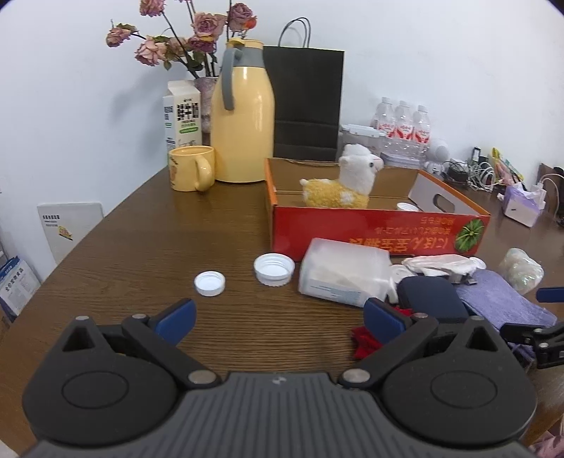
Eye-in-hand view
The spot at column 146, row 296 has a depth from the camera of twenty-four centimetres.
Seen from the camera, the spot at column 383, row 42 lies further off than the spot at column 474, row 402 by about fifty-five centimetres.
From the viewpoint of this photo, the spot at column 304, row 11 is fifty-five centimetres away.
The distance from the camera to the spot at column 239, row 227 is thirty-eight centimetres.
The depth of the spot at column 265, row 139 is fifty-three centimetres.
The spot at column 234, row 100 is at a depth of forty-six centimetres.
